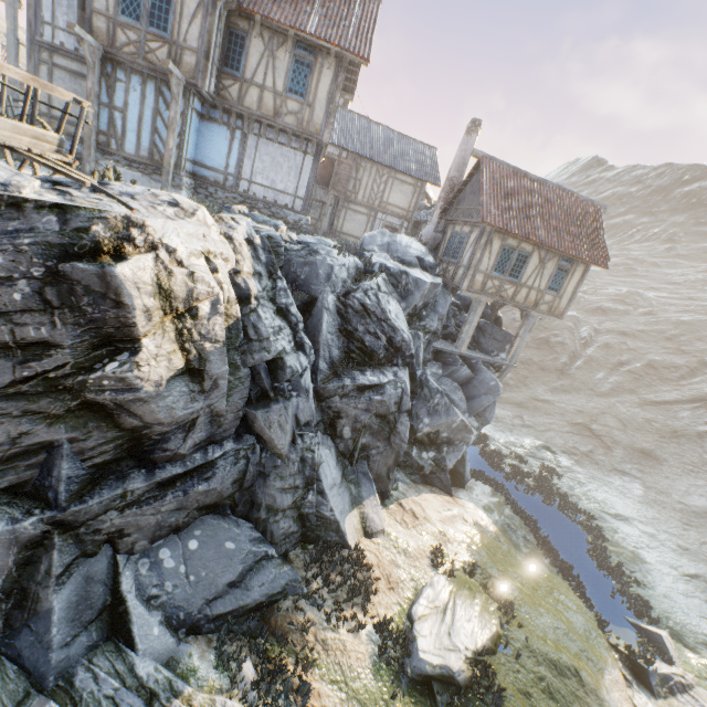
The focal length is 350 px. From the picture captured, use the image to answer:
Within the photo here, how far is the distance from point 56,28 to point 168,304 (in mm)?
15584

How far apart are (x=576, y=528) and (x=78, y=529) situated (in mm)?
21471

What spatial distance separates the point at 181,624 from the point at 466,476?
50.6 ft

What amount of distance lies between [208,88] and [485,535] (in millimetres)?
20074

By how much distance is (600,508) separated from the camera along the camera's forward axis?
809 inches

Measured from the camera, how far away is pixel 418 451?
51.0 ft

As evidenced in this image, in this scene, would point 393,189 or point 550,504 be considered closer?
point 550,504

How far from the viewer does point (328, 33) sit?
13.2m

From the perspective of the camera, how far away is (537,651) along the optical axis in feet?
32.7

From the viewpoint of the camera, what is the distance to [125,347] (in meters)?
5.40

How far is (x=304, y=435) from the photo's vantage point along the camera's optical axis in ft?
30.0

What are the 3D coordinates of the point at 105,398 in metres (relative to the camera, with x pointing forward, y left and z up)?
(5.49, 3.85, -0.69)

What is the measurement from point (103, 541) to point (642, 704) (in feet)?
50.5

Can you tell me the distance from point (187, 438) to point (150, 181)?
11384 mm

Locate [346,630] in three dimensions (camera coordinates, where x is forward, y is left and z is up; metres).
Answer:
(8.30, 0.17, -6.50)

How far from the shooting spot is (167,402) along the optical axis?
243 inches

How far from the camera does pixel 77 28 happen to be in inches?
412

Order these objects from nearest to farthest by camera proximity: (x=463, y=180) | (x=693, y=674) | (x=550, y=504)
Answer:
(x=693, y=674) → (x=463, y=180) → (x=550, y=504)

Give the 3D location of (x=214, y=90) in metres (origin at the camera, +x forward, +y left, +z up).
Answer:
(13.36, 5.24, 9.96)

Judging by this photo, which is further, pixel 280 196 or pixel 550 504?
pixel 550 504

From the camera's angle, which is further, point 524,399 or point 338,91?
point 524,399

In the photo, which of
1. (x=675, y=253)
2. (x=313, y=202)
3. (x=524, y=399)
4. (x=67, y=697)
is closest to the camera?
(x=67, y=697)

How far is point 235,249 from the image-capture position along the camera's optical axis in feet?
25.3
